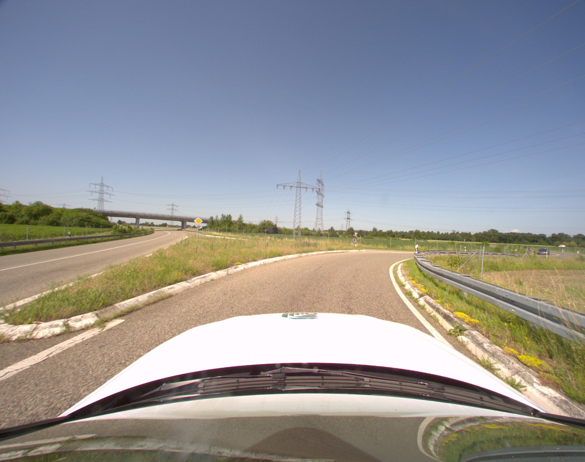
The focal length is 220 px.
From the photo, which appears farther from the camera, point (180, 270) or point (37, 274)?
point (37, 274)

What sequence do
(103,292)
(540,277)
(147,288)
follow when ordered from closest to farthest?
(103,292) → (147,288) → (540,277)

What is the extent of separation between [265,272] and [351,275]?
3.22 meters

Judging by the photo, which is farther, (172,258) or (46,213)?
(46,213)

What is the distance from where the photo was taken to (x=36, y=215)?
7848cm

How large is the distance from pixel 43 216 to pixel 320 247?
111 m

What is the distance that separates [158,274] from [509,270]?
2806 cm

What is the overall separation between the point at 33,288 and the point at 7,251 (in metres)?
15.5

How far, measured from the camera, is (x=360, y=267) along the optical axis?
35.1 feet

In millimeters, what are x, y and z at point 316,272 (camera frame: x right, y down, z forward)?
(756, 1612, 8408)

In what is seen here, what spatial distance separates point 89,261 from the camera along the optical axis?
1088 cm

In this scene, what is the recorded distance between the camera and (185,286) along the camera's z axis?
5536 mm

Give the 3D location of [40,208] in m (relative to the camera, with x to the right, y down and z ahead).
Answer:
(-91.85, -7.50, 78.35)

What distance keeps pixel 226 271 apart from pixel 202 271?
2.85 feet

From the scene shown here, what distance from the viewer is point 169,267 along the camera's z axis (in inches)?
248

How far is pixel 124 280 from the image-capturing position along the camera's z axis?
5.21 m

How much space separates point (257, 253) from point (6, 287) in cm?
761

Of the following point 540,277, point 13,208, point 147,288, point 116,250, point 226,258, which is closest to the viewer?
point 147,288

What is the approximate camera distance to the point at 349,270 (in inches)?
374

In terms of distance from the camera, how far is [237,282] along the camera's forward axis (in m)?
6.21

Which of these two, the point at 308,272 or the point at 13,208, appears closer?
the point at 308,272

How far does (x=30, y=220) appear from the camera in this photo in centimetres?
7686

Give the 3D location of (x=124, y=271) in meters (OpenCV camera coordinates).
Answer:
(-4.77, 1.13, 6.05)
